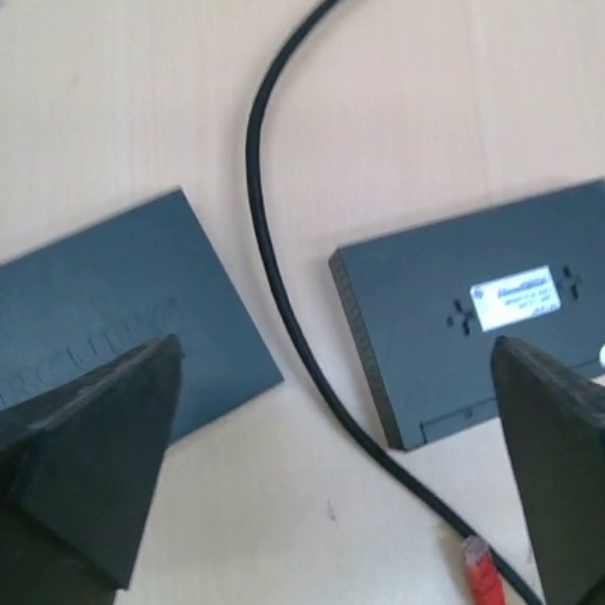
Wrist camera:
Q1. Suppose the wrist-camera picture is spun 180 degrees. Of the switch or the red connector, which ends up closer to the image's top? Return JSON.
A1. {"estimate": "the red connector"}

Q2. When handing tools across in bottom-to-top image order, which of the red connector or the switch passes over last? Return JSON.
A2. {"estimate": "the switch"}

Q3. Stitching this image onto the right end of a panorama, would the switch sit nearer the stitch line than the far edge? Return JSON.
A3. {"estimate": "no"}

Q4. Relative to the red connector, is a rightward gripper move in the camera view a move away from or toward it? Return JSON.
A4. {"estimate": "toward"}

Q5. To get the red connector farther from the gripper, should someone slide it right or left in the camera image? Return JSON.
A5. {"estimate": "right"}

